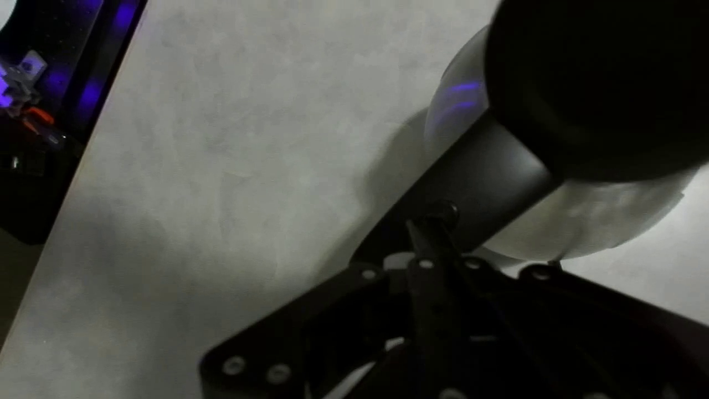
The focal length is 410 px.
Q: is the camera less than 200 mm away from the surface at 42,276
True or false?
A: false
Q: is the camera less than 200 mm away from the surface at 298,325
True or false?
A: true
Q: is the camera less than 540 mm away from the surface at 351,199
True or false?
A: true
Q: is the camera less than 200 mm away from the surface at 673,341
True or false?
A: true
